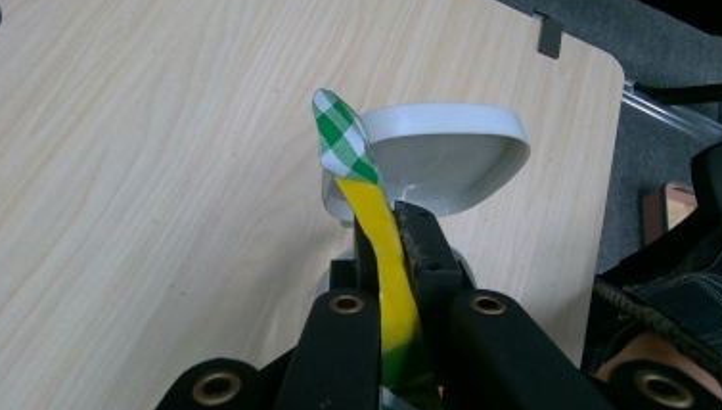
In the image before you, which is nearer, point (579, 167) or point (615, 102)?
point (579, 167)

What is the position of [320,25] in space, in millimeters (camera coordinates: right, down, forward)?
(-35, -154, 358)

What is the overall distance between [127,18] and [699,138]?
1.532m

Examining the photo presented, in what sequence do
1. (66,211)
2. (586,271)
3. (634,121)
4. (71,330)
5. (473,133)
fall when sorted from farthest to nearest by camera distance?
(634,121), (586,271), (66,211), (71,330), (473,133)

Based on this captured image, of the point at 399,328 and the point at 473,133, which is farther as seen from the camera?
the point at 473,133

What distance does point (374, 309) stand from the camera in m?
0.069

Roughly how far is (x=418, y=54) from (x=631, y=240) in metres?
1.004

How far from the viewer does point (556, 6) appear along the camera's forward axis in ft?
4.358

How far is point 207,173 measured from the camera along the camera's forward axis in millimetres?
294

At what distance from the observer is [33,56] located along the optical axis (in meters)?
0.298

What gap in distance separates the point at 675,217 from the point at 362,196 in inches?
49.49

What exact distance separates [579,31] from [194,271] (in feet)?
4.708

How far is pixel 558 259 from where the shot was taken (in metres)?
0.328

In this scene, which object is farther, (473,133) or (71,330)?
(71,330)

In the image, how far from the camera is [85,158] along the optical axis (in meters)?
0.281

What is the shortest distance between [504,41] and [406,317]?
14.97 inches

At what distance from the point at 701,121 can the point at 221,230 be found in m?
1.517

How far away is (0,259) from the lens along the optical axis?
0.820 feet

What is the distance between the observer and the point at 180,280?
267mm

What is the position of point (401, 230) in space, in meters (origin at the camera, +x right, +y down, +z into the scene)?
(0.009, 0.006, 0.099)

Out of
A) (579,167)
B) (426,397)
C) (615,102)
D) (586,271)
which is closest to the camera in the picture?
(426,397)

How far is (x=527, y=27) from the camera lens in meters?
0.406

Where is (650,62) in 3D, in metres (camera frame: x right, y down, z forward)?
(0.918, -0.453, 1.329)
